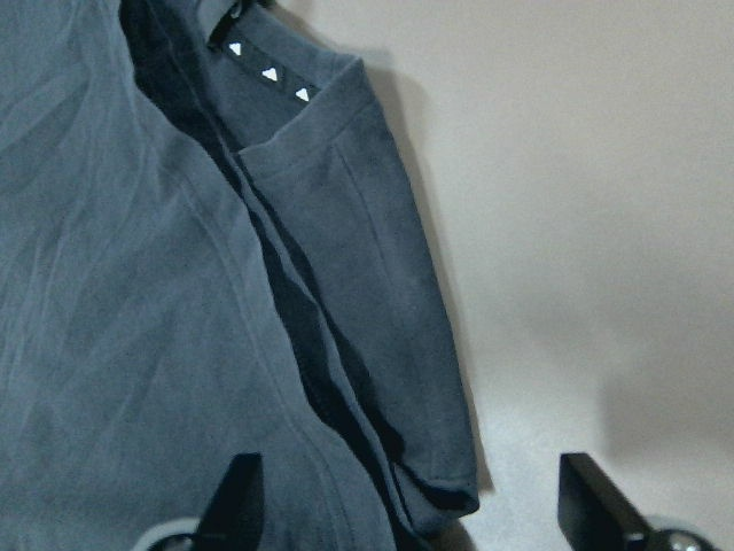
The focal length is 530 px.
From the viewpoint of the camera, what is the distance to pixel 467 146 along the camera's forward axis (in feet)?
0.603

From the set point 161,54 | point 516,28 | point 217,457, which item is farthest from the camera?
point 161,54

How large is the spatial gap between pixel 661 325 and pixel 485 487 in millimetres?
77

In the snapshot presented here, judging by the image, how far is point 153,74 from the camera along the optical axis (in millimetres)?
243

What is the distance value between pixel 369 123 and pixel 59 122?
0.191 m

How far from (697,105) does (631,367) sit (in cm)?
7.8

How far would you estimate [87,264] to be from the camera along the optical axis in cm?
26.4

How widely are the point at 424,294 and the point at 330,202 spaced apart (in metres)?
0.050

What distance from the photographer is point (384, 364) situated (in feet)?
0.632

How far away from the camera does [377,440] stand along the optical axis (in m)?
0.186

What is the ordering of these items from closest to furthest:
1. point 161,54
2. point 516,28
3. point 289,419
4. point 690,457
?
point 690,457
point 516,28
point 289,419
point 161,54

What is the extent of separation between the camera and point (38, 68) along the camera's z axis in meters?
0.291

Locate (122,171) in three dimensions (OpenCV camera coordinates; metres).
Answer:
(-0.118, -0.049, 0.254)

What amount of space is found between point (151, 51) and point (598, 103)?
198 mm

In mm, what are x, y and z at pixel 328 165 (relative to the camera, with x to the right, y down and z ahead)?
(-15, -40, 198)

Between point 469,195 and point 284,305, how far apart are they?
0.082m

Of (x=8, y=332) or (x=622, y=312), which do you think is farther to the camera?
(x=8, y=332)

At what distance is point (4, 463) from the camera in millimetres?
291

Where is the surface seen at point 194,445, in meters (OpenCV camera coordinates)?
(-0.075, 0.075, 0.229)

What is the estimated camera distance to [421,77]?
192 mm

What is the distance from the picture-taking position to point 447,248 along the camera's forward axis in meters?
0.186

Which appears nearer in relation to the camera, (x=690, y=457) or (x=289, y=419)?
(x=690, y=457)

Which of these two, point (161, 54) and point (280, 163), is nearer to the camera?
point (280, 163)
